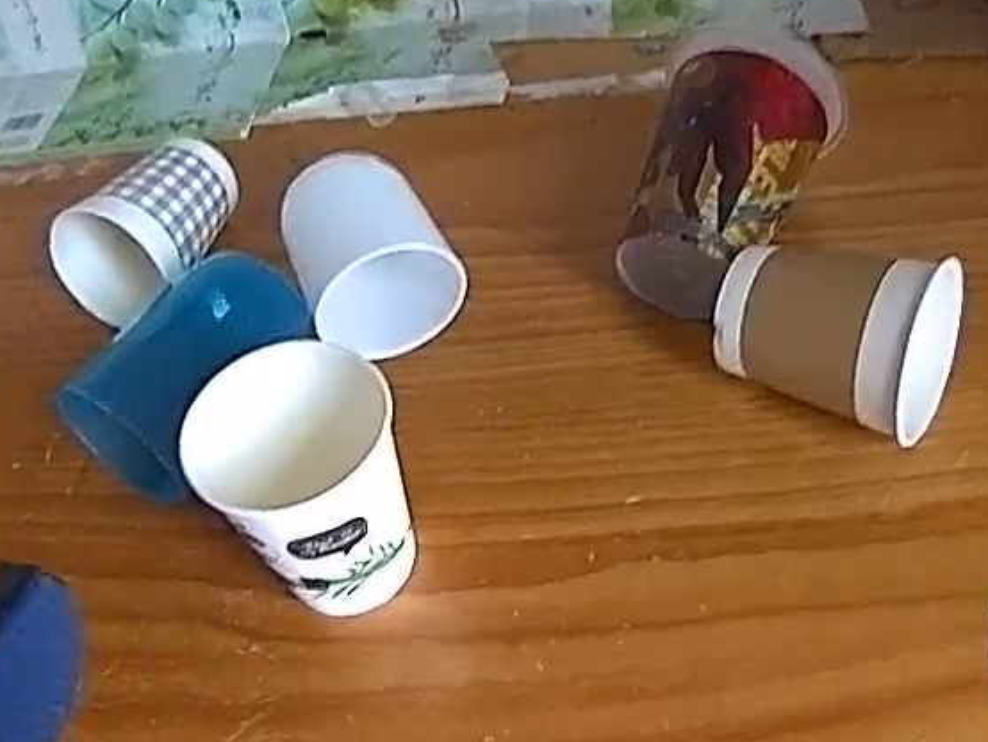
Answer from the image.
The span of the brown cup seen at (749, 111) from edge to edge is 2.6 inches.
The estimated length of the brown cup seen at (749, 111) is 5.3 inches.
Comparing how far the brown cup seen at (749, 111) and the tan paper cup seen at (858, 338) are from the camera, the farther is the brown cup.
